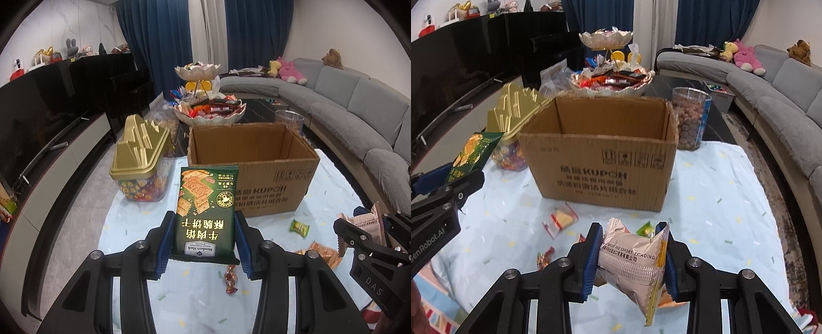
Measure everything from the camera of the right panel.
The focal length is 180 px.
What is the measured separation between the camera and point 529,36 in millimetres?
1533

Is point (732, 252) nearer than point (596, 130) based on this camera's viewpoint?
Yes

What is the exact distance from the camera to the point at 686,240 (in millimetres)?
269

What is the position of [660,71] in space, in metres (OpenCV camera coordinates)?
(0.450, -1.019, 1.722)

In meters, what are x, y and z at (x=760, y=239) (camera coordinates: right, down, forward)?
(0.266, 0.132, 0.245)

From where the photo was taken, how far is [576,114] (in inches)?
14.57

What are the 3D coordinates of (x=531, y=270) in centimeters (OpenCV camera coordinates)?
(-14.1, 16.3, 24.0)

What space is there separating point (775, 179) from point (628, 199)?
45.30 inches

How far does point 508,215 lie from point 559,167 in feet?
0.558

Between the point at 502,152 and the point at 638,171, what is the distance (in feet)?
1.088

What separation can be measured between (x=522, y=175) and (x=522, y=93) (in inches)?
8.05

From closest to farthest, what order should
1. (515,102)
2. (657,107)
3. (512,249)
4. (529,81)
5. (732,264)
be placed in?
(732,264) < (512,249) < (657,107) < (515,102) < (529,81)

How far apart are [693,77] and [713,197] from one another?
1749mm

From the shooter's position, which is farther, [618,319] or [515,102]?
[515,102]

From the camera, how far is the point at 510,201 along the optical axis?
0.342 meters

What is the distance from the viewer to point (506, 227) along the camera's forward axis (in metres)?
0.297

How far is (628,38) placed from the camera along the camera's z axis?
53.6 cm

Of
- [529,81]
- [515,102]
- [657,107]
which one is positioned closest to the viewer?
[657,107]

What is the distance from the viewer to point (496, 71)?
1375mm

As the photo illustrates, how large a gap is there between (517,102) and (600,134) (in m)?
0.221

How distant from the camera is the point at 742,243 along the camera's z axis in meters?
0.248

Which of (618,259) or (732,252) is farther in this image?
(732,252)

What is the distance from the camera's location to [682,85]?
86.2 cm
